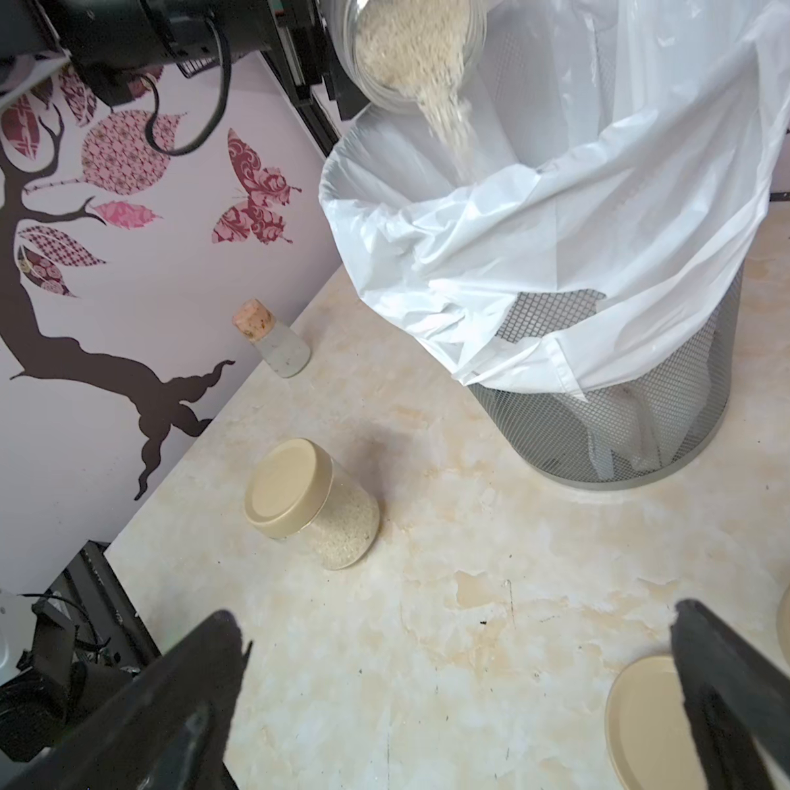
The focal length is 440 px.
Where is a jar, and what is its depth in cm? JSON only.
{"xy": [308, 503], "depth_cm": 37.6}
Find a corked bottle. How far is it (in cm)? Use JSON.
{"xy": [286, 352], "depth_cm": 68.0}
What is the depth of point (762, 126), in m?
0.180
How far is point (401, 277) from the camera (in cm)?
21.6
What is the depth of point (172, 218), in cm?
68.8
